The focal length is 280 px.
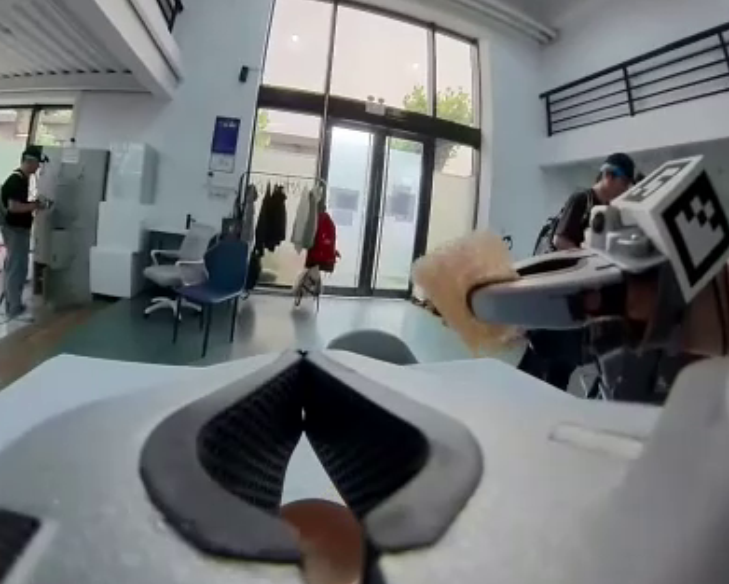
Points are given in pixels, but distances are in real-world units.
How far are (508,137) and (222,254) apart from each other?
15.220 feet

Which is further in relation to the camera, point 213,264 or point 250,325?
point 250,325

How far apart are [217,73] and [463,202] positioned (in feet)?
13.309

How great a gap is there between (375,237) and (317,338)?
1.881 metres

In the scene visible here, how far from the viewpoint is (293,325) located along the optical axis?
110.07 inches

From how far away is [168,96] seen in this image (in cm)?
219.5

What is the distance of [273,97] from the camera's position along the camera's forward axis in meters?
2.910

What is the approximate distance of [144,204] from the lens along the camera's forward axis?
2336 millimetres

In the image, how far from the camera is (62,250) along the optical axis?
1910 millimetres

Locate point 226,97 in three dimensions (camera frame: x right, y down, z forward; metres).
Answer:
(-1.604, -2.285, 2.533)

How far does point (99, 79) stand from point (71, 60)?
0.435 m

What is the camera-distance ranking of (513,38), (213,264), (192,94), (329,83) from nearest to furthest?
1. (213,264)
2. (192,94)
3. (329,83)
4. (513,38)

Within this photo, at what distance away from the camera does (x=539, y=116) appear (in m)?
4.265

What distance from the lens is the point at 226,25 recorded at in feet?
7.308

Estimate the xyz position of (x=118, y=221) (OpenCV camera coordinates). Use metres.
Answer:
(-2.485, -0.587, 2.117)

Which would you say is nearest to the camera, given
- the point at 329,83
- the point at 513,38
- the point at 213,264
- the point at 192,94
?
the point at 213,264

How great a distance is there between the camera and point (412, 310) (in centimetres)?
386.6

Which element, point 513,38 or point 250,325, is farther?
point 513,38

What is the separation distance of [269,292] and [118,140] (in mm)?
2740

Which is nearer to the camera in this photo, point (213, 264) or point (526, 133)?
point (213, 264)

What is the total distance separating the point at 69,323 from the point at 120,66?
115.64 inches

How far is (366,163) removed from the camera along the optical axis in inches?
144.21

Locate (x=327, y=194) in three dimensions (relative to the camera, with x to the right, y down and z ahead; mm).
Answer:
(-475, -1287, 3582)
